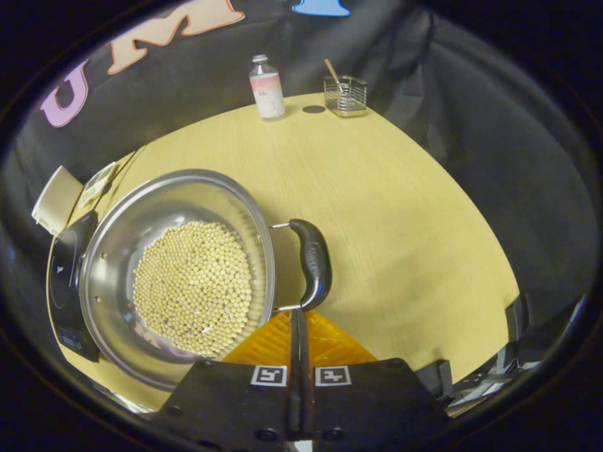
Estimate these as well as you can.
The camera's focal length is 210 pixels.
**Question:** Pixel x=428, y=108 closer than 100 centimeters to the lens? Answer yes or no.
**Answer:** Yes.

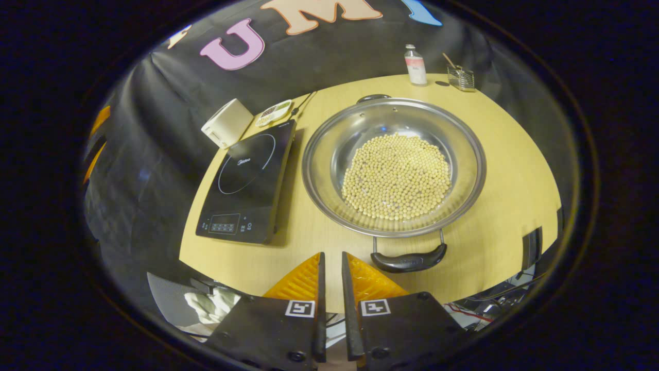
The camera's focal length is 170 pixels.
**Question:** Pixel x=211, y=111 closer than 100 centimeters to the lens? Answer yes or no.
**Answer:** Yes.

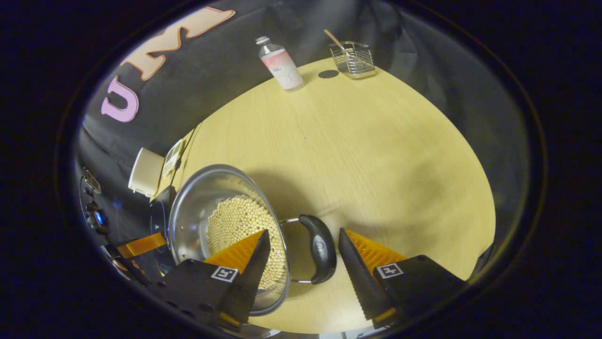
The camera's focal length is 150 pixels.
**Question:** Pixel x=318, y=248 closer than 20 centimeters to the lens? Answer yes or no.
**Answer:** Yes.

